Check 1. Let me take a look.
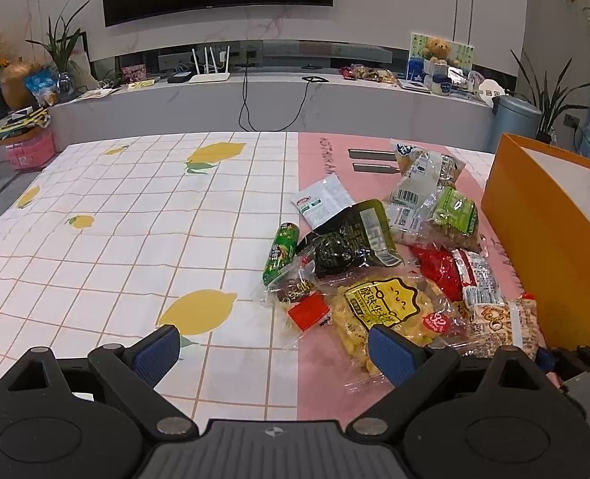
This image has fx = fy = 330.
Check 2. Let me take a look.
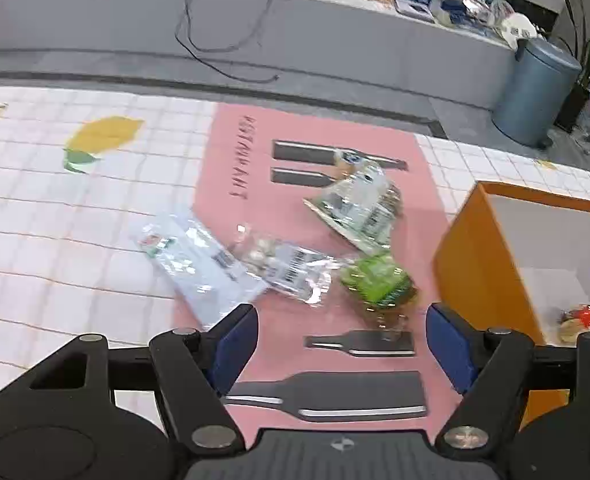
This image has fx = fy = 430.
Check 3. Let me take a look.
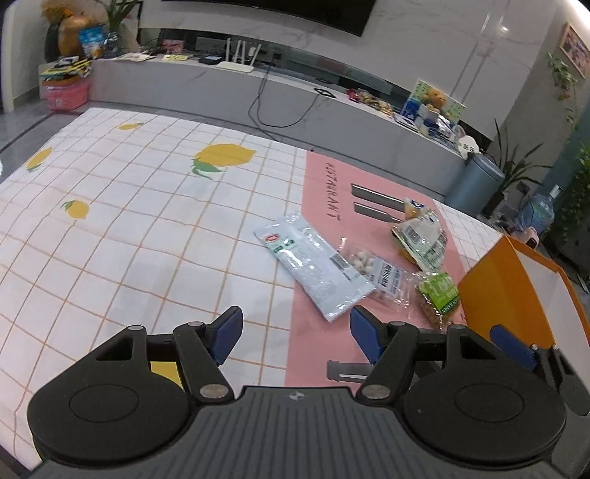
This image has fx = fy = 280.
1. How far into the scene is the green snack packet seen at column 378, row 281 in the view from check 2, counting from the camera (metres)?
The depth is 0.35 meters.
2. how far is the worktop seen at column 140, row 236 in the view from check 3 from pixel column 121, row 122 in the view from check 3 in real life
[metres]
About 0.30 meters apart.
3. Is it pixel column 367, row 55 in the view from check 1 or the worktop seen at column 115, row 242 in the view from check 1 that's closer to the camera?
Pretty sure it's the worktop seen at column 115, row 242 in the view from check 1.
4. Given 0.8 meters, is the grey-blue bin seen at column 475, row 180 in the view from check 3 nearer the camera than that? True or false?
False.
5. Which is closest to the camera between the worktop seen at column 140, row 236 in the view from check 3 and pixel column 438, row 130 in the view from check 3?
It's the worktop seen at column 140, row 236 in the view from check 3.
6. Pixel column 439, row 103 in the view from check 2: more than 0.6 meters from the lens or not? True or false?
True.
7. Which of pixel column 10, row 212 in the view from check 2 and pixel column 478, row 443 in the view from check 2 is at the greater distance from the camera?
Pixel column 10, row 212 in the view from check 2, by depth.
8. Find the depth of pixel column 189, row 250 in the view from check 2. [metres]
The depth is 0.36 meters.
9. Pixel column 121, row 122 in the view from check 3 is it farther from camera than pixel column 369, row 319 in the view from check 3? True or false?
True.
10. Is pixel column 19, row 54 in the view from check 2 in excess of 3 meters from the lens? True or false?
False.
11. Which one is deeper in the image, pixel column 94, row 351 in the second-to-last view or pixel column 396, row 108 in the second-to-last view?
It's pixel column 396, row 108 in the second-to-last view.
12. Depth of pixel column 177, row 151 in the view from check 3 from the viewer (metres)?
Depth: 0.37 meters.
